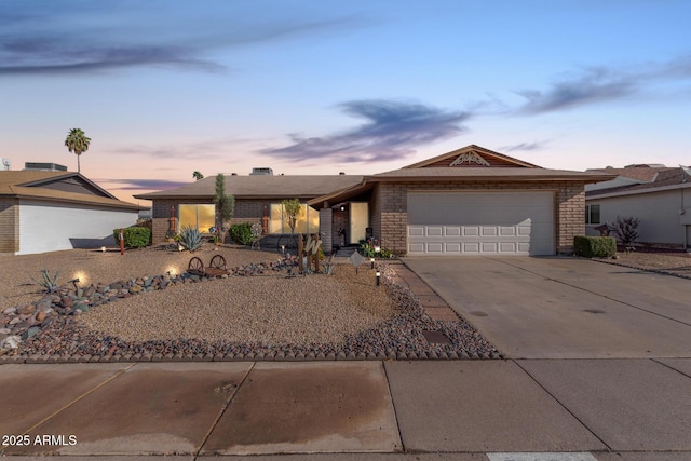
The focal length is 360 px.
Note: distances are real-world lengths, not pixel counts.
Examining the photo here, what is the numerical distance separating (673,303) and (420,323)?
5367 millimetres

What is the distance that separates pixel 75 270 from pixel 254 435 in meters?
12.8

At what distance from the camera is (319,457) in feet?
8.86

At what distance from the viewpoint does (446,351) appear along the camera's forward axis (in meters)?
4.70

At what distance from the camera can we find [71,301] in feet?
23.8

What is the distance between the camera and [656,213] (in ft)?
62.1

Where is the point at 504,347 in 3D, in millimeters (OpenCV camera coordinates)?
(2181, 1597, 4867)

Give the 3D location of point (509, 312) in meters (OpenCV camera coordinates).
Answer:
(2.99, 1.50, 6.50)

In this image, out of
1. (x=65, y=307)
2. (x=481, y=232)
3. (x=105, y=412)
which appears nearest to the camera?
(x=105, y=412)

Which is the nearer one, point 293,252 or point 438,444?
point 438,444

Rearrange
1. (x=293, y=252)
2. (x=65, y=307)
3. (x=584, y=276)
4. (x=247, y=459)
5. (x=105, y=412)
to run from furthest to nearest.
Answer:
(x=293, y=252), (x=584, y=276), (x=65, y=307), (x=105, y=412), (x=247, y=459)

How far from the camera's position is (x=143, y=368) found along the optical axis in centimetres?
434

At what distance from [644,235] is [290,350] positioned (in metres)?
23.0

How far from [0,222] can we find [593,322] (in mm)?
23670

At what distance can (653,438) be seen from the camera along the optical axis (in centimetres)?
288

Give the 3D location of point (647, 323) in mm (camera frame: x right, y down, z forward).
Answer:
(4928, 1516, 5805)

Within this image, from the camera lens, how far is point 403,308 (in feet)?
21.9

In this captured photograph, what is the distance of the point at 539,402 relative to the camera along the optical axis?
11.3 feet

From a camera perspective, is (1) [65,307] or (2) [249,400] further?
(1) [65,307]

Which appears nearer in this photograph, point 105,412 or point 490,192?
point 105,412

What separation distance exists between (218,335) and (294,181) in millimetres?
18661

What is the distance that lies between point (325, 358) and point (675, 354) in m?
4.49

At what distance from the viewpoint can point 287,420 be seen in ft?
10.4
